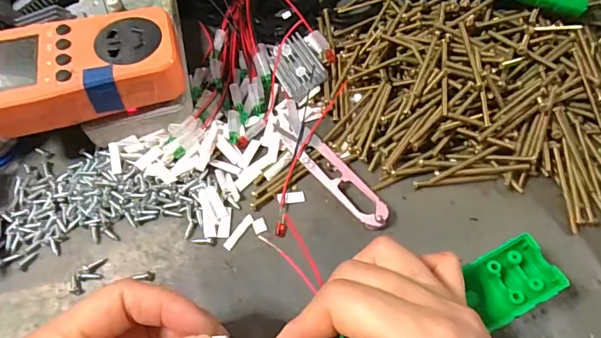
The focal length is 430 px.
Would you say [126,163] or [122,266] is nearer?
[122,266]

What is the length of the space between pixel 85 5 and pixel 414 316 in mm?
322

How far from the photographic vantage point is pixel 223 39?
350 mm

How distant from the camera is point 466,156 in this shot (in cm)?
29.7

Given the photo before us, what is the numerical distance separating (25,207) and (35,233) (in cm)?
2.3

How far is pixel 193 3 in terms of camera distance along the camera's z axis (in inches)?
14.88

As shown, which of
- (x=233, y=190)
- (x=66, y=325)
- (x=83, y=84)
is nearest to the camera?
(x=66, y=325)

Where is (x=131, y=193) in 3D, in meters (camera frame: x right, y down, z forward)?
(-0.114, 0.016, 0.292)

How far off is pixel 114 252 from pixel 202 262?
2.29 inches

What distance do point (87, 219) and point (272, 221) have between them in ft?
0.407

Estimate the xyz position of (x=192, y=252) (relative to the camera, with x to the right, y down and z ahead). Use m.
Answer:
(-0.069, 0.053, 0.277)

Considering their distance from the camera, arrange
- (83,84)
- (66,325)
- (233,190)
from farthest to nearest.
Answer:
(233,190) → (83,84) → (66,325)

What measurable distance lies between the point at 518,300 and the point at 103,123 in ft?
0.899

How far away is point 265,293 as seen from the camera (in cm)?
26.1

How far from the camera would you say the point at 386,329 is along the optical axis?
15.5 cm

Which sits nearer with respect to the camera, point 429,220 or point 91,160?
point 429,220

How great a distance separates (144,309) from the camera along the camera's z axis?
0.180 meters

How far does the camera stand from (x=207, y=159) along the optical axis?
30.1 centimetres

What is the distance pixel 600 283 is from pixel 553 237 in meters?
0.034

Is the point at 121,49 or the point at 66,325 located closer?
the point at 66,325

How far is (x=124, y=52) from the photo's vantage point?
274 mm

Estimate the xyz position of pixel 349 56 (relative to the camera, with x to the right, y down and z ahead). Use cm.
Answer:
(3.7, -8.4, 32.3)

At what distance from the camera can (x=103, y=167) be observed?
0.305 meters
